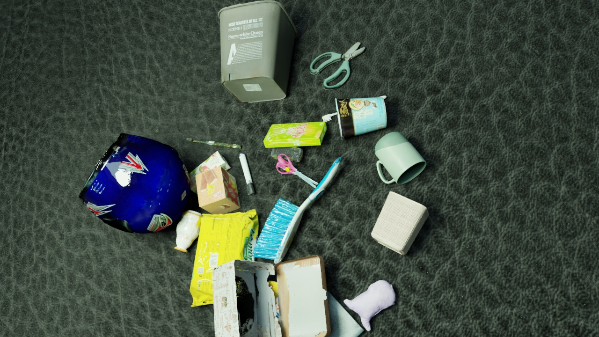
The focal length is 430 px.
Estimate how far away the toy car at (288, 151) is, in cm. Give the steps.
Endpoints: (270, 152), (303, 155)
Actual size: about 8.7 cm
Size in the image = sqrt((303 - 270)^2 + (155 - 152)^2) = 33 px
Distance = focal length * actual size / size in the image = 430 * 8.7 / 33 = 113.4 cm
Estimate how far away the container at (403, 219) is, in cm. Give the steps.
Endpoints: (410, 199), (388, 248)
Actual size: about 12.2 cm
Size in the image = sqrt((410 - 388)^2 + (248 - 199)^2) = 54 px
Distance = focal length * actual size / size in the image = 430 * 12.2 / 54 = 97.1 cm
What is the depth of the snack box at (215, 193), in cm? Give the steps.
Endpoints: (218, 166), (218, 213)
Actual size: about 12.7 cm
Size in the image = 213 - 166 = 47 px
Distance = focal length * actual size / size in the image = 430 * 12.7 / 47 = 116.2 cm
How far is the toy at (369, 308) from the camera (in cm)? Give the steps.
Endpoints: (357, 313), (392, 285)
Actual size: about 10.0 cm
Size in the image = sqrt((392 - 357)^2 + (313 - 285)^2) = 45 px
Distance = focal length * actual size / size in the image = 430 * 10.0 / 45 = 95.6 cm
